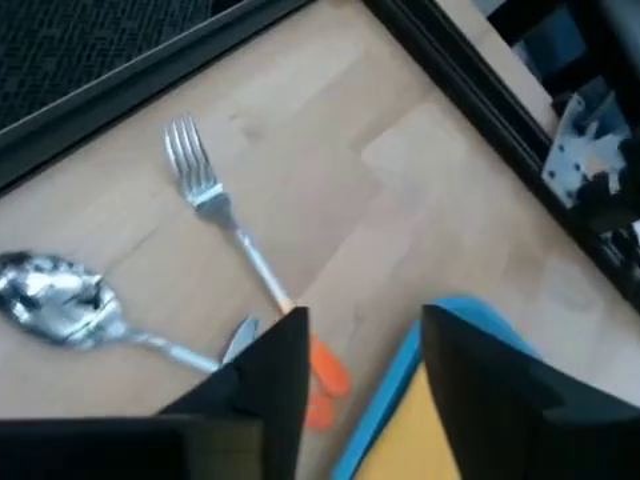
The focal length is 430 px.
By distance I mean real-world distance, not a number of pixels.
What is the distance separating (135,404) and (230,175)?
150 millimetres

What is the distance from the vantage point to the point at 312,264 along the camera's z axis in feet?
0.98

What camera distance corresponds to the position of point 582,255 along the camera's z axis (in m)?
0.47

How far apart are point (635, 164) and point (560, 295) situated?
0.676 ft

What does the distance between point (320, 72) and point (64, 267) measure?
0.25 meters

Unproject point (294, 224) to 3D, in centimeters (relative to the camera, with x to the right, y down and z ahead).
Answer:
(-1.8, -1.1, 30.2)

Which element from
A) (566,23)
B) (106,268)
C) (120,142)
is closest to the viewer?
(106,268)

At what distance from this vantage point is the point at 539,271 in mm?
422

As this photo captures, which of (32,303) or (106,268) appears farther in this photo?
(106,268)

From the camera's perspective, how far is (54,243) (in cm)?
22.6

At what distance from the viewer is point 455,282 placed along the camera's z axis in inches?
14.21

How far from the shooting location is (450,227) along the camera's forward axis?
14.96 inches

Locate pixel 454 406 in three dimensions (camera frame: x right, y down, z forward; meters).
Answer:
(0.027, 0.033, 0.085)

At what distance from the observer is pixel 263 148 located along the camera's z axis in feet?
1.02

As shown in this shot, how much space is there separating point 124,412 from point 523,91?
0.51 metres

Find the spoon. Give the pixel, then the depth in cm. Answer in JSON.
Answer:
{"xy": [54, 296], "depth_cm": 19.8}

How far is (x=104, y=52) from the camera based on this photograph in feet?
1.88

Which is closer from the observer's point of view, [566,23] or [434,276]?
[434,276]
